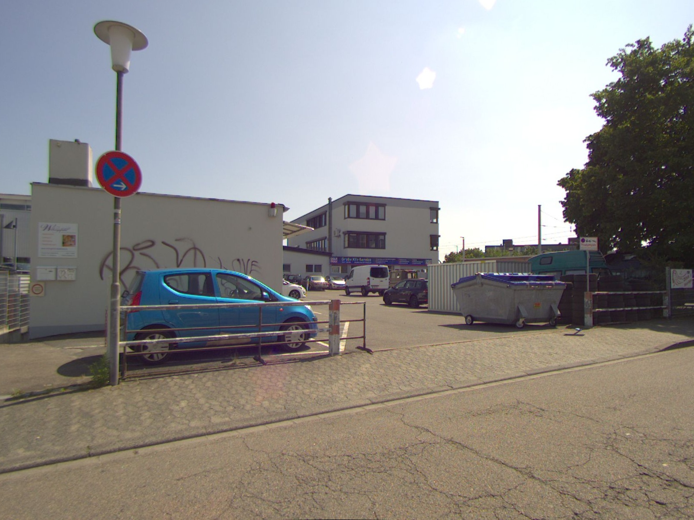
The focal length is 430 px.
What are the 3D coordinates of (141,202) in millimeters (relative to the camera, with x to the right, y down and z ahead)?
(-5232, -1400, 10797)

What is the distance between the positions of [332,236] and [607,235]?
3788cm

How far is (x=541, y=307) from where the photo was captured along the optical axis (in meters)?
11.9

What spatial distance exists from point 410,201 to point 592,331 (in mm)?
45364

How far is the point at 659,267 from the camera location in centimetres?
1387

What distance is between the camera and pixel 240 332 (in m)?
6.67

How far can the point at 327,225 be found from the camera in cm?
5696

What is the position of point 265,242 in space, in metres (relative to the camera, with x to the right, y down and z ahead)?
(-2.30, -0.48, 12.00)

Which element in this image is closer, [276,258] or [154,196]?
[154,196]

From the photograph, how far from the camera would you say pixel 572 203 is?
22.1m

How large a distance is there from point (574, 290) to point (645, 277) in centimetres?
416

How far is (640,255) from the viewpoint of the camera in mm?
18397

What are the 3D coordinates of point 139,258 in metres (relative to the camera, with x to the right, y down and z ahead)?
(-5.27, -0.02, 10.78)

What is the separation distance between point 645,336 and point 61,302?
1372 centimetres

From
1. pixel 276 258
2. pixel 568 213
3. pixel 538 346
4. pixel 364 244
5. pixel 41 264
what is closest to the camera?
pixel 538 346

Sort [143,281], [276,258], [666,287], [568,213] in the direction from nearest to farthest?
[143,281]
[276,258]
[666,287]
[568,213]

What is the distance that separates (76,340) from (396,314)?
9.85 metres

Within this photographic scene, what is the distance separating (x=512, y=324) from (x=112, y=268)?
10.4 metres

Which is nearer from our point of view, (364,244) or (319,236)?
(364,244)

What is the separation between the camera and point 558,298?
12.7 m

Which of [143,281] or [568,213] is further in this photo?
[568,213]

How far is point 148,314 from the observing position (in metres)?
6.39

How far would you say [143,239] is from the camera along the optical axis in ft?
35.5
